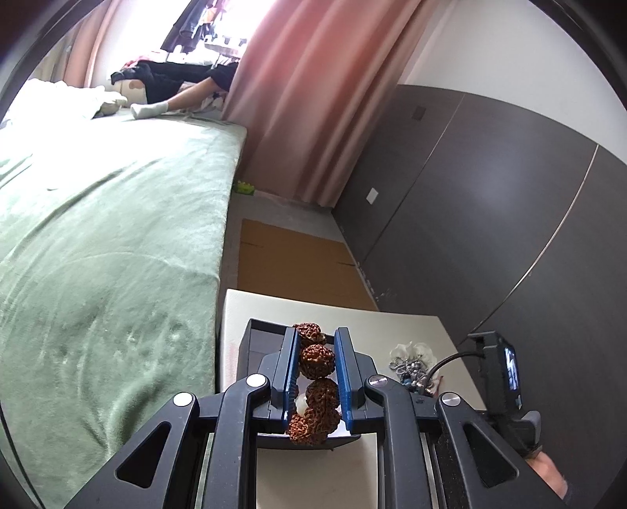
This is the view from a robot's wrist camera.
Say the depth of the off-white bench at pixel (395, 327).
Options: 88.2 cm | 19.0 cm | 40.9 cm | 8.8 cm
40.9 cm
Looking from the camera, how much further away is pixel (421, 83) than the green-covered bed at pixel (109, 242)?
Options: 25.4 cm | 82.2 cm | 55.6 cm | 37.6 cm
82.2 cm
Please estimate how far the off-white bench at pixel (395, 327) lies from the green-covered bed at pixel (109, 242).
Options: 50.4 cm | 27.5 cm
50.4 cm
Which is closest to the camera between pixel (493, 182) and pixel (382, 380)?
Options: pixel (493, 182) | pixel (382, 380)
pixel (382, 380)
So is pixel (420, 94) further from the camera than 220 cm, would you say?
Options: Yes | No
No
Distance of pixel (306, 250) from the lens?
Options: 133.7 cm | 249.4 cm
133.7 cm
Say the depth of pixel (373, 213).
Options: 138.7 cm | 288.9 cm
138.7 cm
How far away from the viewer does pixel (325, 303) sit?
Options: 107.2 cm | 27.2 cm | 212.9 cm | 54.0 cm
107.2 cm
